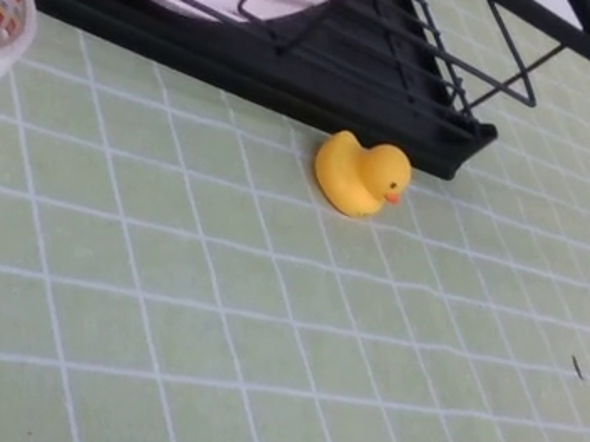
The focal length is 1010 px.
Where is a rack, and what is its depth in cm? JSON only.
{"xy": [362, 62], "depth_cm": 64.3}
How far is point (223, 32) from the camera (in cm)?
55.5
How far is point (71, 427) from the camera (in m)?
0.376
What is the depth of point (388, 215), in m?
0.613
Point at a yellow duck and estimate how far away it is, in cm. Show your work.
Position in the image: (362, 179)
Opposite edges: (314, 162), (403, 191)
Apparent size = sqrt((403 - 314)^2 + (191 - 162)^2) = 94 px
True size: about 5.2 cm
Depth = focal length * true size / apparent size = 1010 * 5.2 / 94 = 55.9 cm
